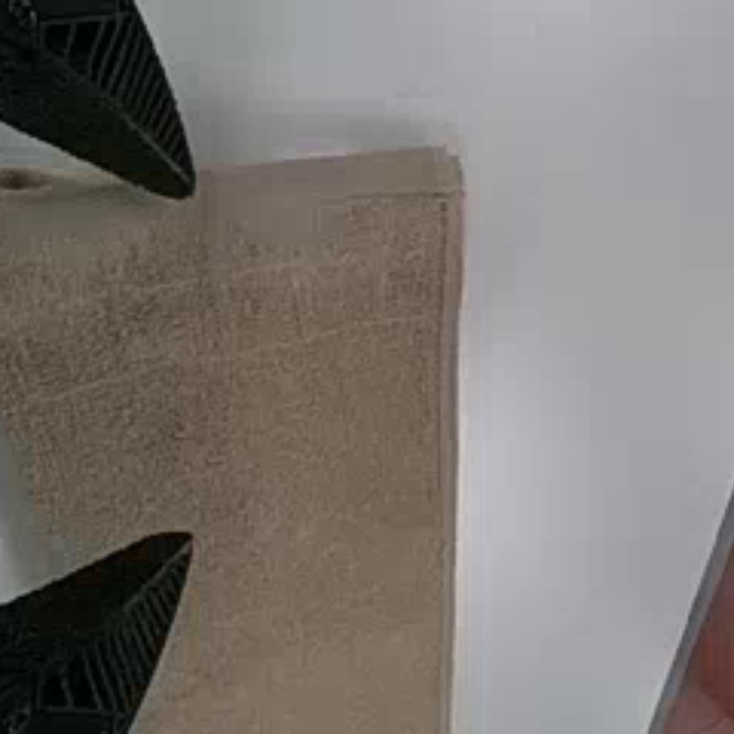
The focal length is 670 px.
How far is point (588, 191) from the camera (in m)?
0.296
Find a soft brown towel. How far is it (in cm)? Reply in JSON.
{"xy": [209, 334], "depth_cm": 23.3}
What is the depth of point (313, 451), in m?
0.277
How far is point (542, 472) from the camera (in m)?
0.361
